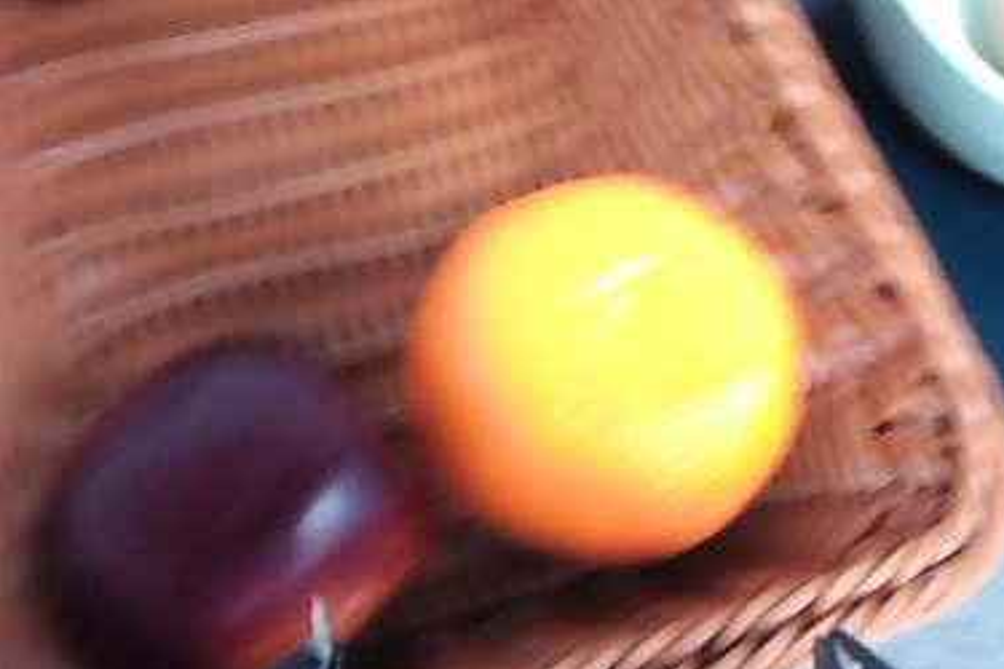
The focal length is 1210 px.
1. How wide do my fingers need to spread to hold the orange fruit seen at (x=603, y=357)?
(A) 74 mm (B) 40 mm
(A)
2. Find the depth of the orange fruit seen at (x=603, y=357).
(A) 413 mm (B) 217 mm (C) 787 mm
(B)
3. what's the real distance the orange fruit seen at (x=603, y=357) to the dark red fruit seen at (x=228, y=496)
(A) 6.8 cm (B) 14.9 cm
(A)
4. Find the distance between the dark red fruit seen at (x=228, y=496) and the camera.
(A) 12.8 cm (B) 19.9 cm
(B)
